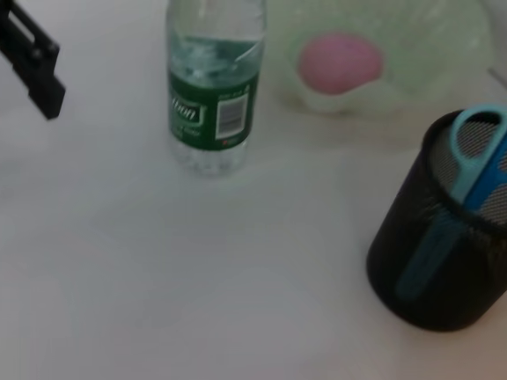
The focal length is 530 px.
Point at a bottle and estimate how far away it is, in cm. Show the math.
Pixel: (212, 87)
Endpoints: (168, 88), (257, 88)
Apparent size = 257 - 168 = 89 px
True size ~ 5.9 cm
Depth = focal length * true size / apparent size = 530 * 5.9 / 89 = 35.1 cm
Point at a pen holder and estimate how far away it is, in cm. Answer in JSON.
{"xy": [442, 256], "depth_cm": 28.4}
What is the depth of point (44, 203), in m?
0.368
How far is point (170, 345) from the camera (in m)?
0.313
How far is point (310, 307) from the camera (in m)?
0.335
